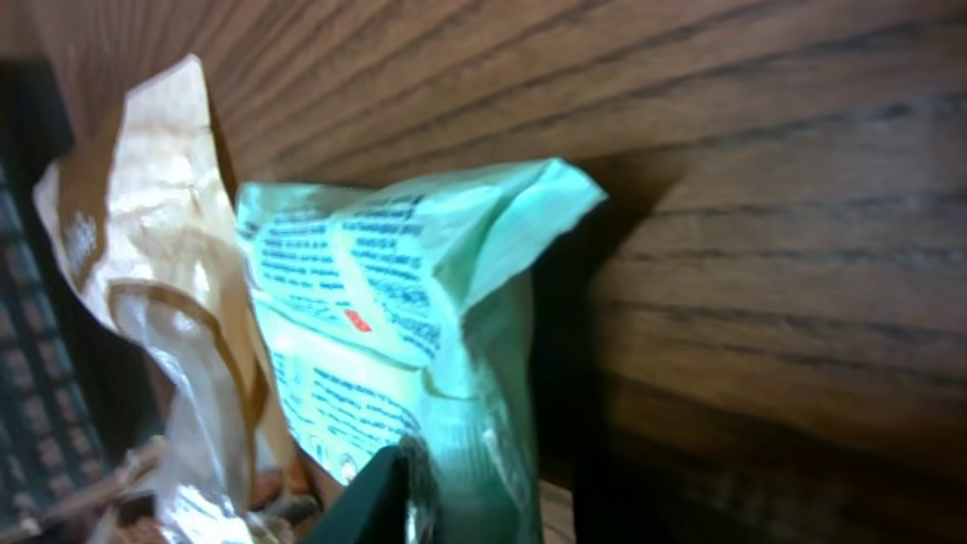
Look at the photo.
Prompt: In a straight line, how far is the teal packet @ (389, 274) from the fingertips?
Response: Approximately 4 centimetres.

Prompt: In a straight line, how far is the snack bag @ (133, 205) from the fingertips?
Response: Approximately 17 centimetres.

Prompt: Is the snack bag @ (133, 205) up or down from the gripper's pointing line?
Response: Up.

